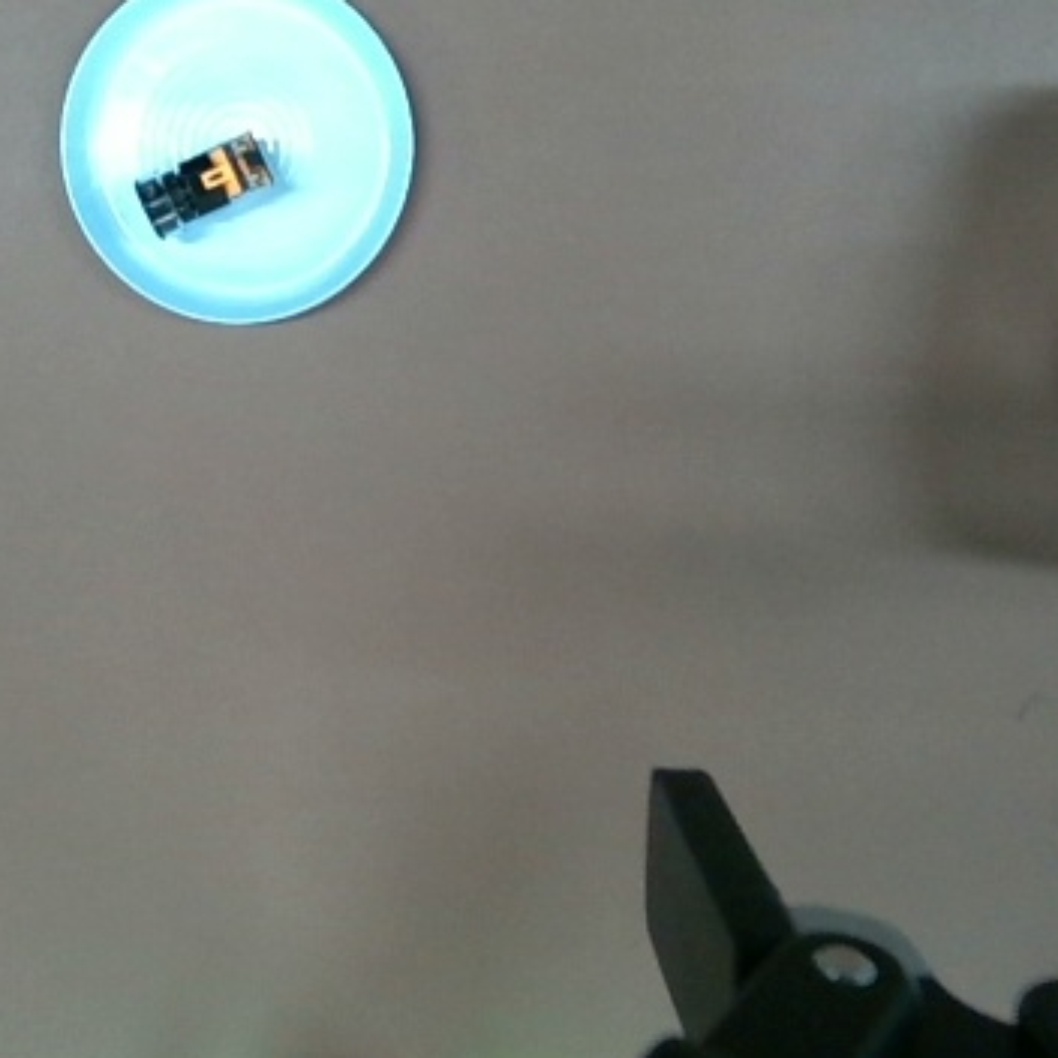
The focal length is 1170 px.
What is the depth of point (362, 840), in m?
0.679
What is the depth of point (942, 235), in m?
0.618
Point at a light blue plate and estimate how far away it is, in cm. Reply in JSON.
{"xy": [226, 49], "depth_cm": 61.0}
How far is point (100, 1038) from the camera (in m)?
0.704
